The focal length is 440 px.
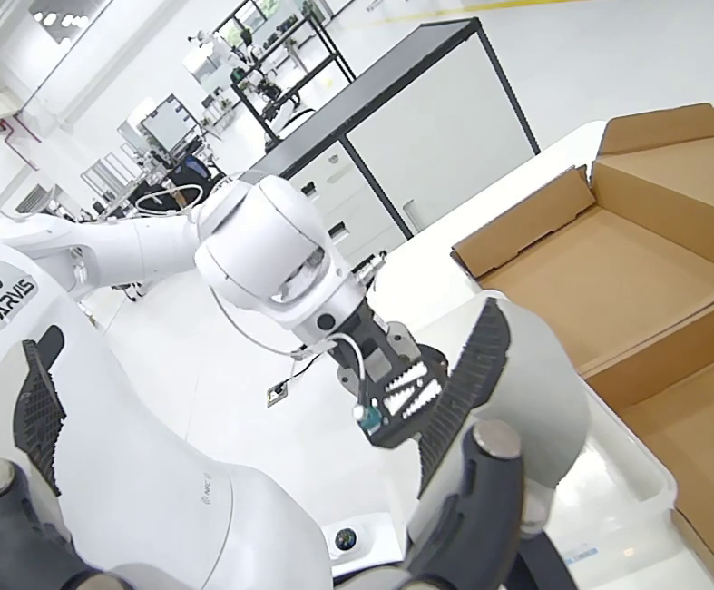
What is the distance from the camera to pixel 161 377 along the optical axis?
3176 mm

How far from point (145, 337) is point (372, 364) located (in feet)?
13.414

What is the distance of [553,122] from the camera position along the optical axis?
8.029 ft

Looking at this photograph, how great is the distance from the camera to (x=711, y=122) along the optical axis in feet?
2.345

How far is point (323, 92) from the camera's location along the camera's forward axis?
3.969m

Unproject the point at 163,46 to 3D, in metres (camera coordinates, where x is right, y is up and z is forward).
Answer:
(-2.378, 3.052, 5.059)

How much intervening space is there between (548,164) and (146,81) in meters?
5.831

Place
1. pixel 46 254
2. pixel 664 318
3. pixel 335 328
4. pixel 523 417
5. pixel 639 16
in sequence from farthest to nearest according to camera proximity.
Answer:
pixel 639 16
pixel 664 318
pixel 46 254
pixel 335 328
pixel 523 417

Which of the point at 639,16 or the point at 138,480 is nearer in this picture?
the point at 138,480

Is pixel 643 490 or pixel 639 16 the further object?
pixel 639 16

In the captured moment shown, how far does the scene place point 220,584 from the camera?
0.398m

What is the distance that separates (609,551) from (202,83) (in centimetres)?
582.5

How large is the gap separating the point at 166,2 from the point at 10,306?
608.6 cm

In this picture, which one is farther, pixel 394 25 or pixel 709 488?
pixel 394 25

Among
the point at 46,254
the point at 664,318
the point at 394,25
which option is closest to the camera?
the point at 46,254

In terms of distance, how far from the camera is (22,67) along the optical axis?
4.969 metres

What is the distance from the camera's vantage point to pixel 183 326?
369.9 cm

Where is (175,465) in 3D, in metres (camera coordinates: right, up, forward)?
(-0.192, -0.179, 0.418)

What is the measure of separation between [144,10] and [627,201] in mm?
6088

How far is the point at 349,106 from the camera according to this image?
3.455ft

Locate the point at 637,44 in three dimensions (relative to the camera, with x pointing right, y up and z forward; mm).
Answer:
(1444, 1301, 2513)

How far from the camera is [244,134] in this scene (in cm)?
455.7

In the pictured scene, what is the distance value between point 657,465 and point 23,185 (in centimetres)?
687.4
